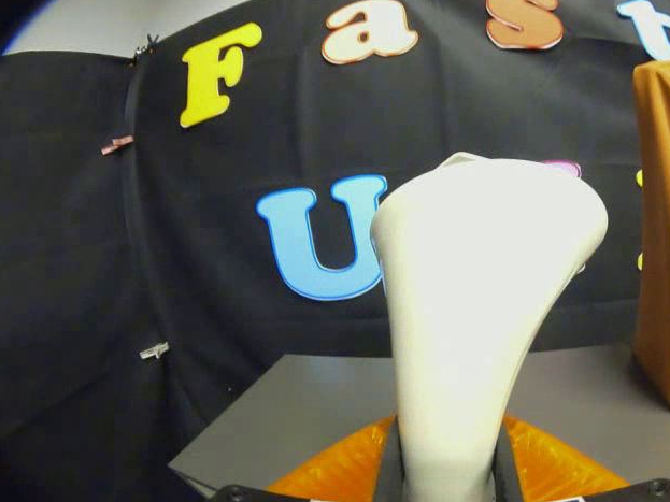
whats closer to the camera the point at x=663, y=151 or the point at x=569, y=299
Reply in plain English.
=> I'd say the point at x=663, y=151.
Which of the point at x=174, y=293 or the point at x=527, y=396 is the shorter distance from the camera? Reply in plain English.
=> It looks like the point at x=527, y=396 is nearer.
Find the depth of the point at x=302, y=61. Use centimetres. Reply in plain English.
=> Maybe 79.6 cm.
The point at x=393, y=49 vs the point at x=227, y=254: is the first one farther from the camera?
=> no
